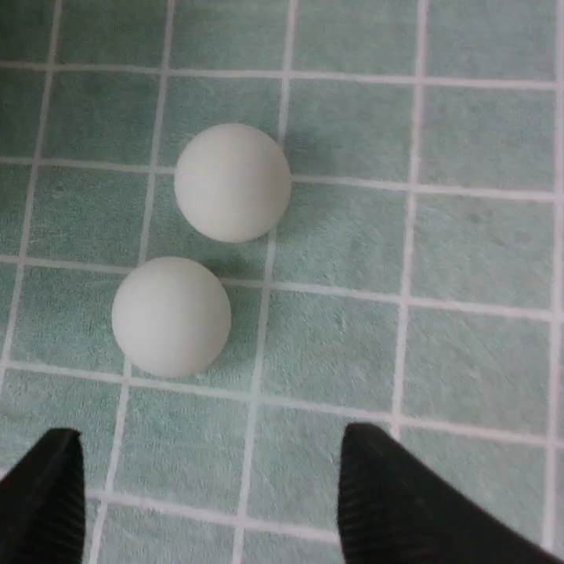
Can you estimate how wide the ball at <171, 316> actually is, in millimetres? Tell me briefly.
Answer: The ball at <171, 316> measures 40 millimetres across.
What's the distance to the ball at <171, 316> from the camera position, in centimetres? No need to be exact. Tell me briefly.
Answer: Looking through the camera, the ball at <171, 316> is about 23 centimetres away.
